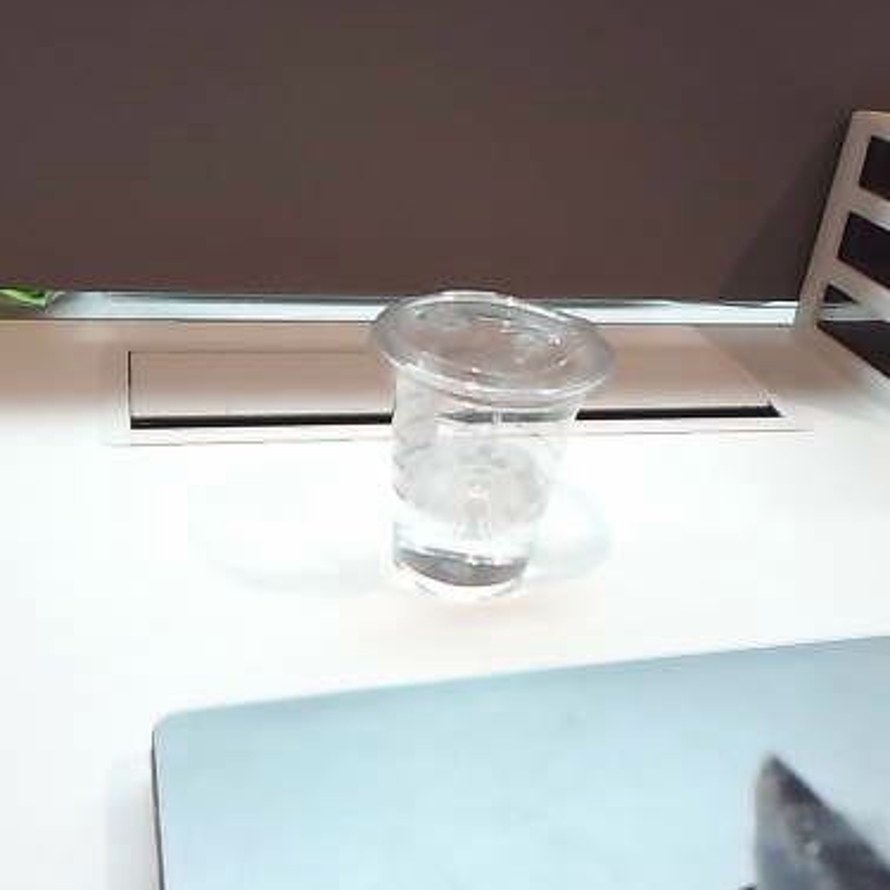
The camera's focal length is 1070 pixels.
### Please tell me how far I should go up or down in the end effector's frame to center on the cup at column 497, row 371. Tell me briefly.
The gripper should go 4.5 in down.

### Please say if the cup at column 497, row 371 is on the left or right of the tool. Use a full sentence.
The side of the gripper that the cup at column 497, row 371 is on is the right.

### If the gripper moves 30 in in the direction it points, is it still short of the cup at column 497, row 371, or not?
No.

